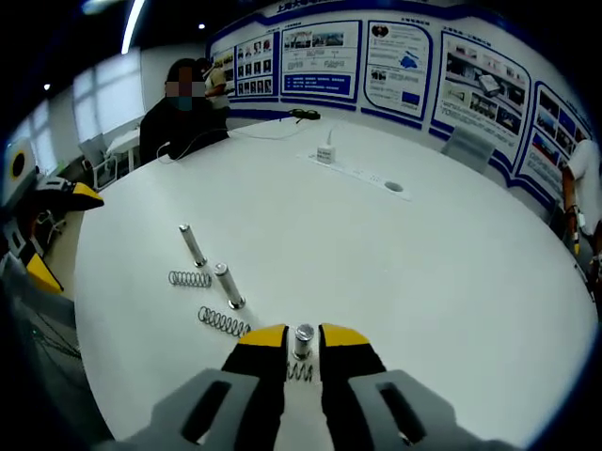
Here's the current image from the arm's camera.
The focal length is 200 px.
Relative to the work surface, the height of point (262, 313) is 0 centimeters.
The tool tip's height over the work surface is 5 centimeters.
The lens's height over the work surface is 18 centimeters.
